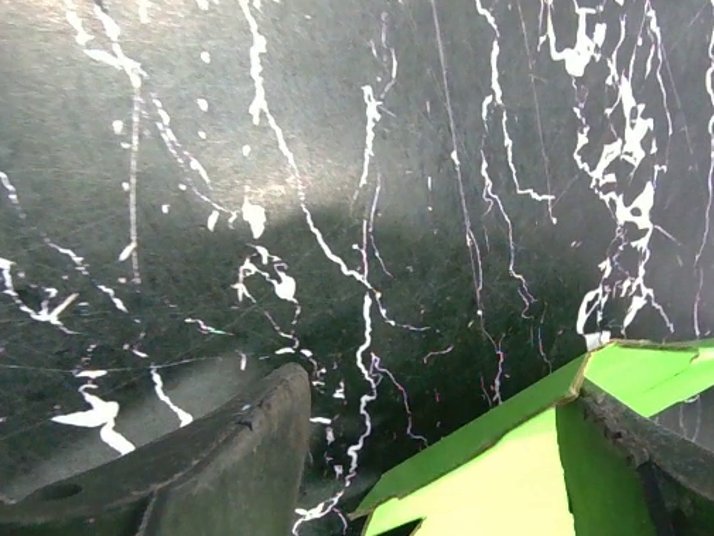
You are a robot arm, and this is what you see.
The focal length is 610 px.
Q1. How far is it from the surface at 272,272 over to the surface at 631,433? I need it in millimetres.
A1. 108 mm.

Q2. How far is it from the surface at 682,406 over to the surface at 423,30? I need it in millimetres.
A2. 281 mm.

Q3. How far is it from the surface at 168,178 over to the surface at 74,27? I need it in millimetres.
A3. 35 mm.

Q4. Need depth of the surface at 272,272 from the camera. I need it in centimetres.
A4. 17.2 cm.

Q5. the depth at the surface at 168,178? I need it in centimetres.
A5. 15.2 cm.

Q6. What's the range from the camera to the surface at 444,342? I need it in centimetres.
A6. 21.6 cm.

